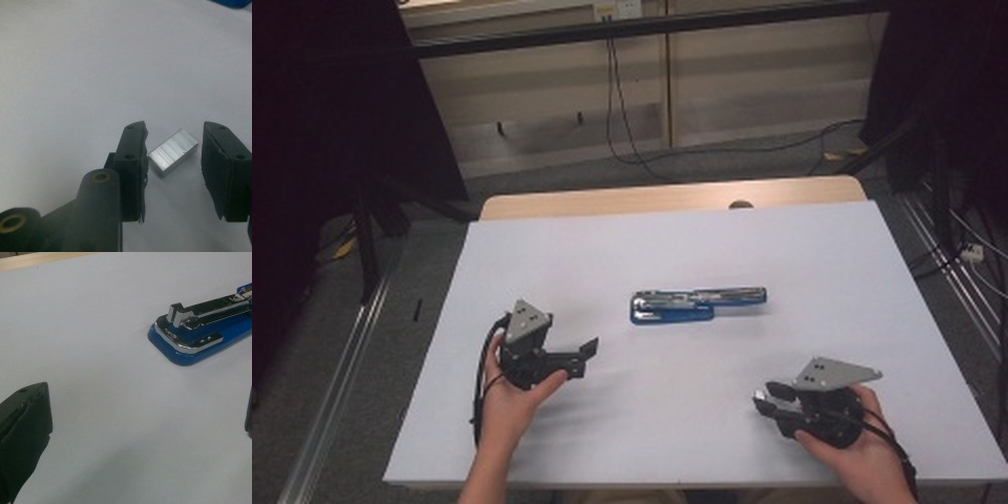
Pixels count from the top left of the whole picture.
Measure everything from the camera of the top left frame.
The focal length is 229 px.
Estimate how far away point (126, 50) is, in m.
0.173
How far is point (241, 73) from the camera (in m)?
0.154
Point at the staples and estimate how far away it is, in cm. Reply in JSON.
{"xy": [172, 152], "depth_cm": 11.6}
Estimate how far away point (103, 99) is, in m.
0.148
